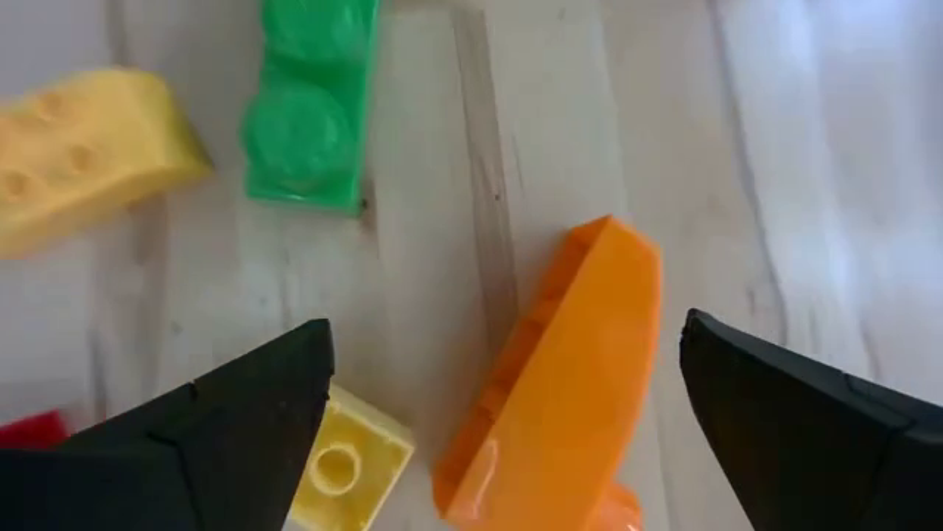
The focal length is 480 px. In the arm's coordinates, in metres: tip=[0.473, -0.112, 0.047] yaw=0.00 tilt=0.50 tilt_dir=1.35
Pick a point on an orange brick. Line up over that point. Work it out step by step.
Orange brick: pixel (560, 379)
Spot straight below the gripper: (480, 336)
Offset right in the picture ~ 0.018 m
Offset up in the picture ~ -0.012 m
Picture right, in the arm's axes = (cos(yaw), sin(yaw)) = (cos(0.00), sin(0.00)) = (1.000, 0.000)
Picture up, in the arm's axes = (-sin(yaw), cos(yaw)) = (0.000, 1.000)
Move = offset right * picture right + offset up * picture up = 0.018 * (1.000, 0.000) + (-0.012) * (0.000, 1.000) = (0.018, -0.012) m
New position = tip + move = (0.473, -0.112) + (0.018, -0.012) = (0.491, -0.124) m
Length of the move = sqrt(0.018**2 + (-0.012)**2) = 0.022 m
Already lined up (within 0.02 m)? 0.022 >= 0.02, so no
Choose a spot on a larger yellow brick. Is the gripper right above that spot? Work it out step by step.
Larger yellow brick: pixel (89, 140)
Spot straight below the gripper: (480, 336)
Offset right in the picture ~ -0.114 m
Offset up in the picture ~ 0.054 m
Picture right, in the arm's axes = (cos(yaw), sin(yaw)) = (cos(0.00), sin(0.00)) = (1.000, 0.000)
Picture up, in the arm's axes = (-sin(yaw), cos(yaw)) = (0.000, 1.000)
Move = offset right * picture right + offset up * picture up = -0.114 * (1.000, 0.000) + 0.054 * (0.000, 1.000) = (-0.114, 0.054) m
New position = tip + move = (0.473, -0.112) + (-0.114, 0.054) = (0.359, -0.058) m
Length of the move = sqrt((-0.114)**2 + 0.054**2) = 0.126 m
Lined up (within 0.02 m)? 0.126 >= 0.02, so no
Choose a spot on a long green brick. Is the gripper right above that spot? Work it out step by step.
Long green brick: pixel (307, 114)
Spot straight below the gripper: (480, 336)
Offset right in the picture ~ -0.052 m
Offset up in the picture ~ 0.059 m
Picture right, in the arm's axes = (cos(yaw), sin(yaw)) = (cos(0.00), sin(0.00)) = (1.000, 0.000)
Picture up, in the arm's axes = (-sin(yaw), cos(yaw)) = (0.000, 1.000)
Move = offset right * picture right + offset up * picture up = -0.052 * (1.000, 0.000) + 0.059 * (0.000, 1.000) = (-0.052, 0.059) m
New position = tip + move = (0.473, -0.112) + (-0.052, 0.059) = (0.421, -0.053) m
Length of the move = sqrt((-0.052)**2 + 0.059**2) = 0.079 m
Lined up (within 0.02 m)? 0.079 >= 0.02, so no
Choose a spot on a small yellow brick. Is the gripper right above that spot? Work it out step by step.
Small yellow brick: pixel (342, 468)
Spot straight below the gripper: (480, 336)
Offset right in the picture ~ -0.042 m
Offset up in the picture ~ -0.037 m
Picture right, in the arm's axes = (cos(yaw), sin(yaw)) = (cos(0.00), sin(0.00)) = (1.000, 0.000)
Picture up, in the arm's axes = (-sin(yaw), cos(yaw)) = (0.000, 1.000)
Move = offset right * picture right + offset up * picture up = -0.042 * (1.000, 0.000) + (-0.037) * (0.000, 1.000) = (-0.042, -0.037) m
New position = tip + move = (0.473, -0.112) + (-0.042, -0.037) = (0.431, -0.149) m
Length of the move = sqrt((-0.042)**2 + (-0.037)**2) = 0.056 m
Lined up (within 0.02 m)? 0.056 >= 0.02, so no
